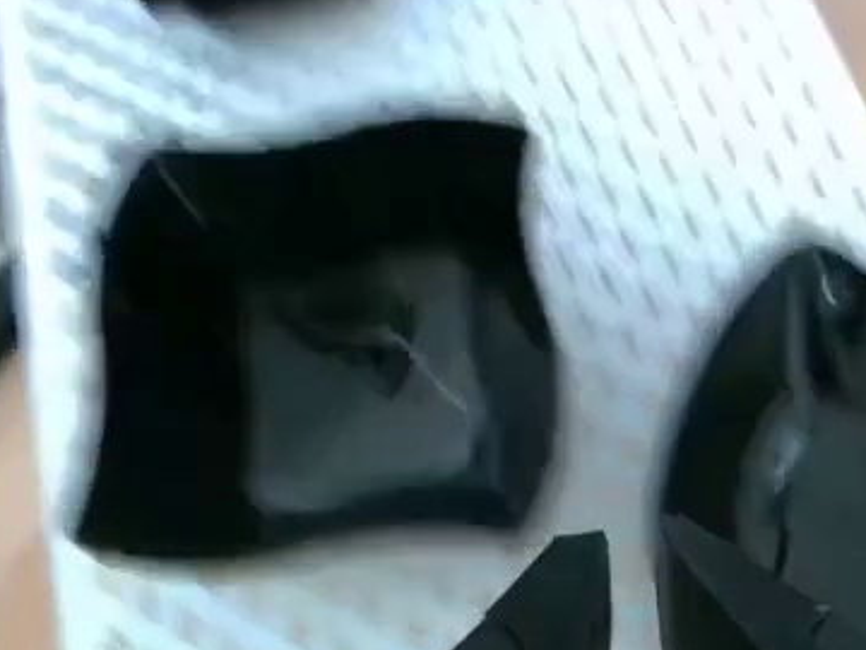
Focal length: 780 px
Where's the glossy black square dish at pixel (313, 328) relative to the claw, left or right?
Hmm, left.
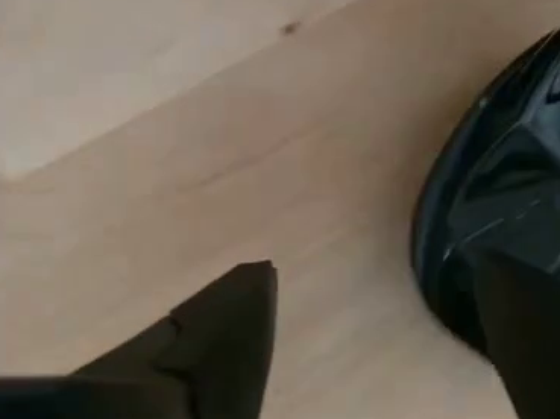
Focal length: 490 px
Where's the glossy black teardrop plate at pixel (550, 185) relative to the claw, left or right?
Hmm, right.
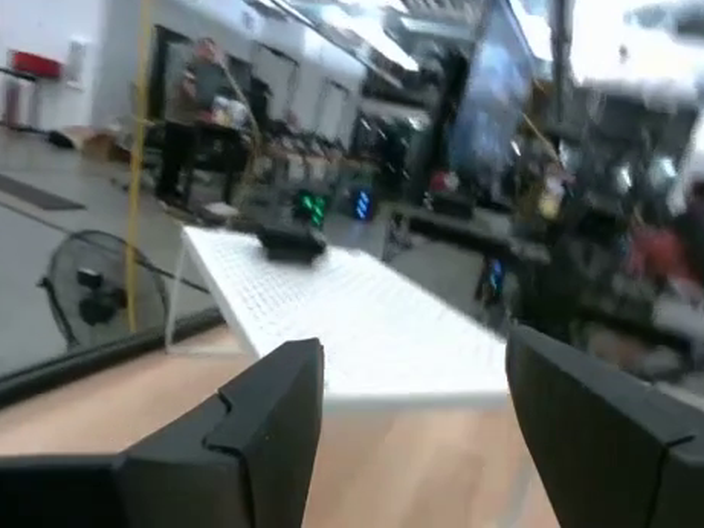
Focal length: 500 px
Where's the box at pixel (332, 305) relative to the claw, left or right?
Hmm, left.
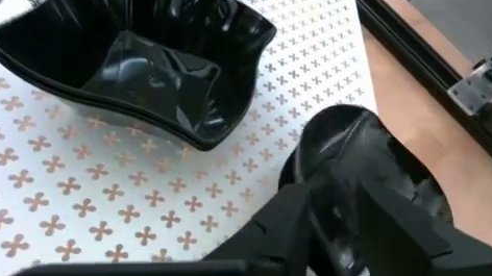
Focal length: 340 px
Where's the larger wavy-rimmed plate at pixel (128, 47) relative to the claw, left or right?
Hmm, left.
